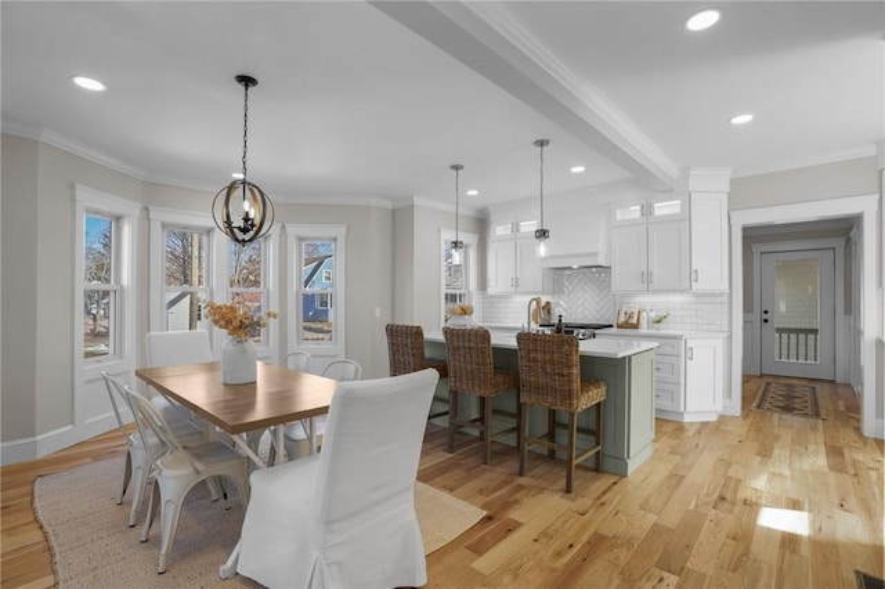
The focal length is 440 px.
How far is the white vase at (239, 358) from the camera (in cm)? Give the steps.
Endpoints: (233, 336), (233, 385)
Real size ≈ 30.7 cm
Size in the image = 385 − 336 = 49 px
Distance = focal length × real size ÷ size in the image = 440 × 30.7 ÷ 49 = 275.7 cm
